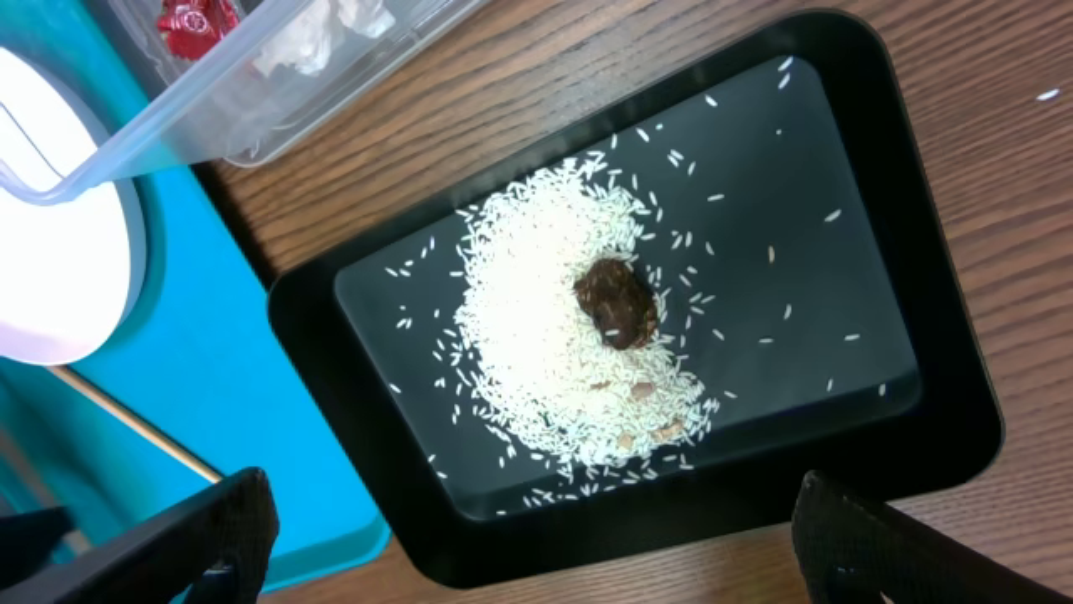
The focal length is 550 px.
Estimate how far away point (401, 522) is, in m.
0.285
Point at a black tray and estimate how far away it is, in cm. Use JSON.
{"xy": [855, 433], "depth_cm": 24.7}
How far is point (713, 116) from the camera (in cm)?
22.0
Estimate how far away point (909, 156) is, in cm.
18.2
